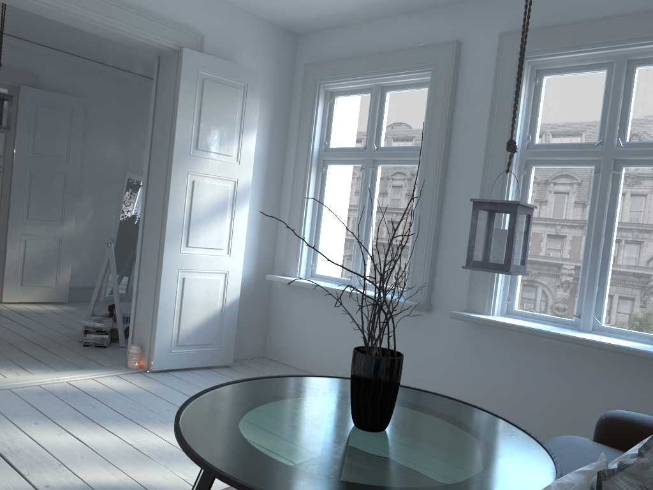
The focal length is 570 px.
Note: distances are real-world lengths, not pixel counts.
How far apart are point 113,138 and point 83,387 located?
411cm

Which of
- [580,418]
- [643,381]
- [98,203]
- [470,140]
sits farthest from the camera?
[98,203]

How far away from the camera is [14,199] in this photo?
19.9 feet

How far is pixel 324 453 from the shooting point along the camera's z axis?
171 centimetres

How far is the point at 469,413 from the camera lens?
229cm

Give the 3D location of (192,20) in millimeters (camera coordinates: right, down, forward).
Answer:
(-970, -1702, 4103)

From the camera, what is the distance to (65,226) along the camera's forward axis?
642 cm

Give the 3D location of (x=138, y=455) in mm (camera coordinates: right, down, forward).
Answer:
(-906, 961, 2719)

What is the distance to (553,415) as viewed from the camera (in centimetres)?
333

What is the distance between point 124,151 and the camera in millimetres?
7018

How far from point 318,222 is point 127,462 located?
257 cm

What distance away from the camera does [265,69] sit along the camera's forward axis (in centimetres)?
465

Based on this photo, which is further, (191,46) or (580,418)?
(191,46)

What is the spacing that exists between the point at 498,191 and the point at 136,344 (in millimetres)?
2827

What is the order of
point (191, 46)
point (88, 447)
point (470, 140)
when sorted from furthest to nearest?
point (191, 46), point (470, 140), point (88, 447)

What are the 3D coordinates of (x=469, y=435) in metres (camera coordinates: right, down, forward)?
(0.51, 0.64, 2.02)

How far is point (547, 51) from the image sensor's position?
338cm

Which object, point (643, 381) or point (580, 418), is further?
point (580, 418)

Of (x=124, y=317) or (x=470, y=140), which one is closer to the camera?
(x=470, y=140)

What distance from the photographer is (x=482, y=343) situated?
3642mm

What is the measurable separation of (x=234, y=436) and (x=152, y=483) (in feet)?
3.01

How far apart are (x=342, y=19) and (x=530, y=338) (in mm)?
2768

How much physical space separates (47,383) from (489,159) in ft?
10.4
